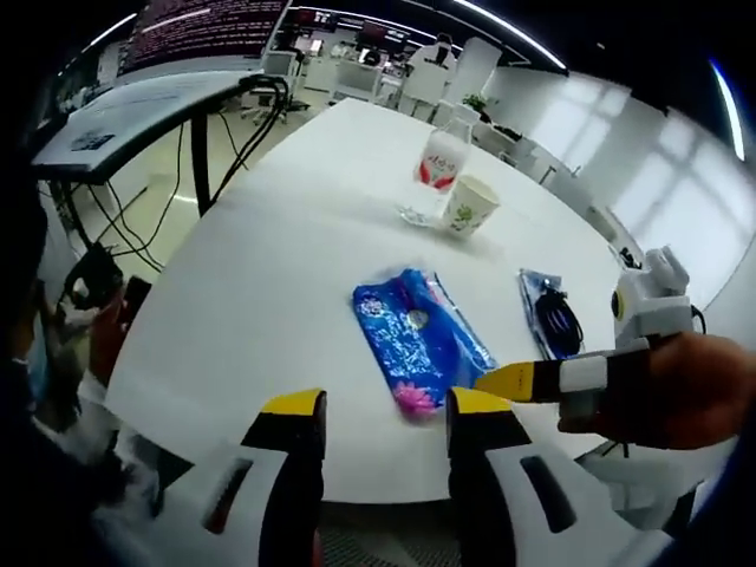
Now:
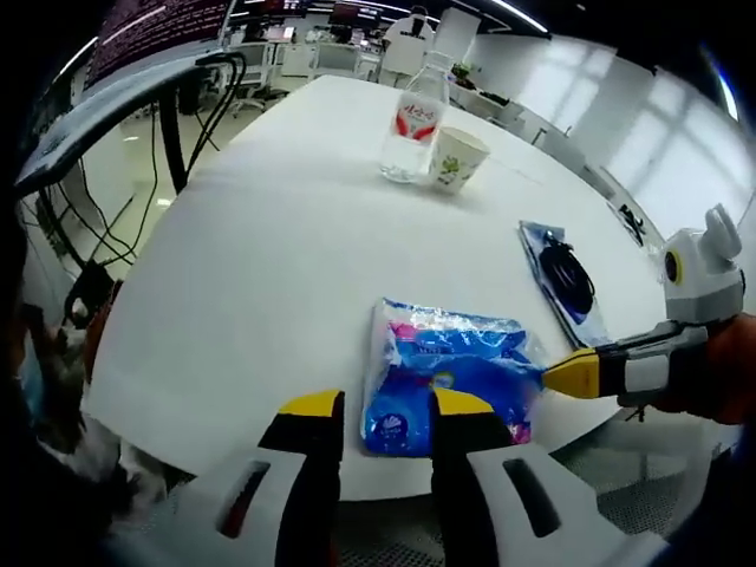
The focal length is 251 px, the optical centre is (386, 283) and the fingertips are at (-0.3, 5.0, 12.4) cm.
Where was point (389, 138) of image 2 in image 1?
[410, 183]
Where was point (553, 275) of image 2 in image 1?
[545, 322]
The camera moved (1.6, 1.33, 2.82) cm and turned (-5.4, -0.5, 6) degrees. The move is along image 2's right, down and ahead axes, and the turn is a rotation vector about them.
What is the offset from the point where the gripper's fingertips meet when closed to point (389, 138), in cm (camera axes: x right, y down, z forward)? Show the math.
Match in image 1: (410, 183)
Lens distortion: too large to triangulate
Depth ~ 26.7 cm
Right of the camera ~ 0.3 cm
Down from the camera ~ -17.4 cm
Offset = (right, down, depth) - fingertips = (0.3, -17.4, 26.7) - (-0.3, 5.0, 12.4) = (0.6, -22.4, 14.3) cm
Would the fingertips close on that exact spot? no
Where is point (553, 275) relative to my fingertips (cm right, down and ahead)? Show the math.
Match in image 1: (545, 322)
Lens distortion: too large to triangulate
Depth ~ 26.6 cm
Right of the camera ~ 21.0 cm
Down from the camera ~ -0.9 cm
Offset = (right, down, depth) - fingertips = (21.0, -0.9, 26.6) - (-0.3, 5.0, 12.4) = (21.3, -5.9, 14.2) cm
Would the fingertips close on that exact spot? no
